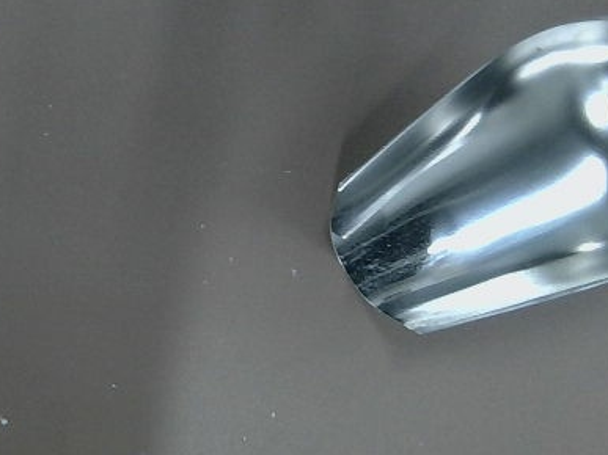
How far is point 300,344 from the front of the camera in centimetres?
31.4

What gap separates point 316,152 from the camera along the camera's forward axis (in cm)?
31.2

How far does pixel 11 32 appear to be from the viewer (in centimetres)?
30.2

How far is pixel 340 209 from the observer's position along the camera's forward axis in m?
0.30

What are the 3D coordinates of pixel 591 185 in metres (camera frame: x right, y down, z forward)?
(0.112, -0.016, 0.298)

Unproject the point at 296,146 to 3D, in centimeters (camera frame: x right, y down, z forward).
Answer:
(-0.4, -3.4, 31.2)

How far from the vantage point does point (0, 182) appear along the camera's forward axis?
11.95 inches

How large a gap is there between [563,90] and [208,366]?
7.16 inches

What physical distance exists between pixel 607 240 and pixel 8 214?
9.70 inches

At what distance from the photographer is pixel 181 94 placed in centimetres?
30.8

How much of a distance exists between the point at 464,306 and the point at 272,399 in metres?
0.09

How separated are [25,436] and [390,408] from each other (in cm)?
16.0

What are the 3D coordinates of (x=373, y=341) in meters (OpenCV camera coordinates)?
(0.029, 0.049, 0.316)

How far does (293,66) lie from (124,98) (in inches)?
2.87

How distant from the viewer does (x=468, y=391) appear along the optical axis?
320 mm

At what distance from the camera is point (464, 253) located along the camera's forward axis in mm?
301

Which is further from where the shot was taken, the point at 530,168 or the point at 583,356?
the point at 583,356

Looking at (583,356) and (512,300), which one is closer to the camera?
(512,300)

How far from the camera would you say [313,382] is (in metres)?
0.32

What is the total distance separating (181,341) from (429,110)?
14.1 cm
